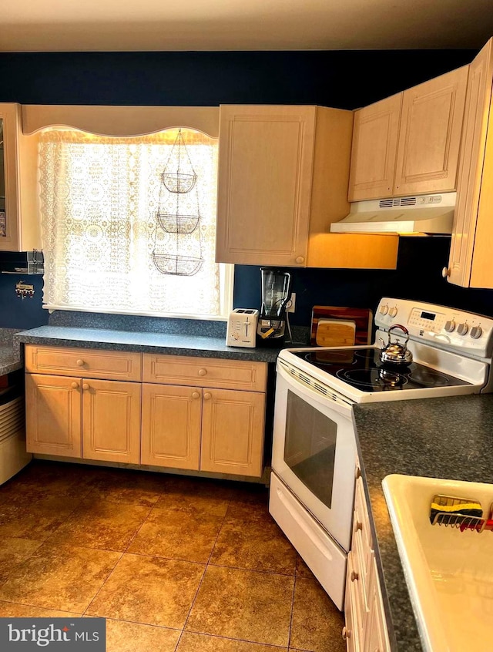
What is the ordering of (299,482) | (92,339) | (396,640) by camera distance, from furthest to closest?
(92,339) > (299,482) > (396,640)

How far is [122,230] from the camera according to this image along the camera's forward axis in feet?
10.5

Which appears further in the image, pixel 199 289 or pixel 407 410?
pixel 199 289

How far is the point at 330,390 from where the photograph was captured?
2037mm

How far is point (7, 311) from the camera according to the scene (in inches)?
134

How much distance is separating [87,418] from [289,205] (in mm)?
1700

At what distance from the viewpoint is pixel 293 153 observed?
267 centimetres

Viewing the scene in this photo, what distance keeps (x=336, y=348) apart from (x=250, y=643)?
140 centimetres

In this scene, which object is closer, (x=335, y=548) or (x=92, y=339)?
(x=335, y=548)

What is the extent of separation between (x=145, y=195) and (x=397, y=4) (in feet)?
5.54

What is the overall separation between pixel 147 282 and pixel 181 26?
4.76 feet

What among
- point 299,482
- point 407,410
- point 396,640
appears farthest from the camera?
point 299,482

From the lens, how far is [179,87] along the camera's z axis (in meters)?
3.04

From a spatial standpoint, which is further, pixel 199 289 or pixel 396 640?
pixel 199 289

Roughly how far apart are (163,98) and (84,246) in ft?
3.42

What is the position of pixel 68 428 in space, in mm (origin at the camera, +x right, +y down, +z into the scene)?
(-1063, 615, 3006)

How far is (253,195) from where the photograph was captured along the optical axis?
2.73m

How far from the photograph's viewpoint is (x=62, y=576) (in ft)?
7.15

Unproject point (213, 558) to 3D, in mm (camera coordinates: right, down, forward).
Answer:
(-154, 1089, 2355)

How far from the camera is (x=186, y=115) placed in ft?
9.39

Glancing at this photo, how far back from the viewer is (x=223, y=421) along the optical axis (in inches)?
112

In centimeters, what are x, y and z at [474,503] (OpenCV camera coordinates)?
(55, 43, 121)

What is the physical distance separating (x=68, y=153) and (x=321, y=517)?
258cm
